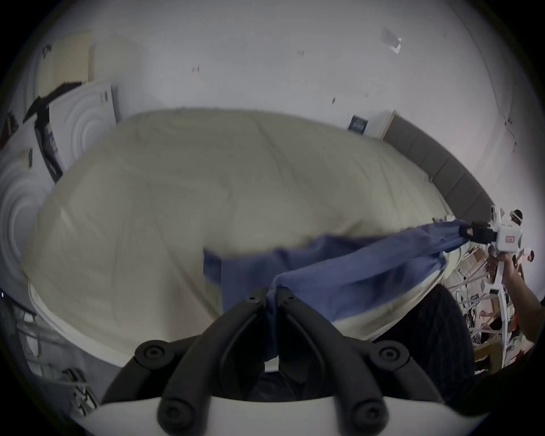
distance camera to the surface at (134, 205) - 25 cm.
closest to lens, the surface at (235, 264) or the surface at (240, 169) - The surface at (235, 264).
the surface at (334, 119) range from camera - 108 cm.
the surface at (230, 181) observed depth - 34 cm.
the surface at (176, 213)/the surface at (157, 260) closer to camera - The surface at (157, 260).
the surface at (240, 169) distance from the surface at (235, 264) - 25 cm.
